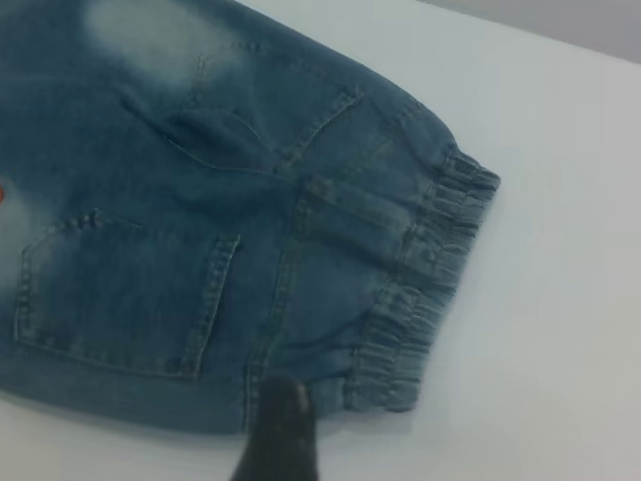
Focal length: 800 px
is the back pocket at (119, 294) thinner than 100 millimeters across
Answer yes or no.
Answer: No
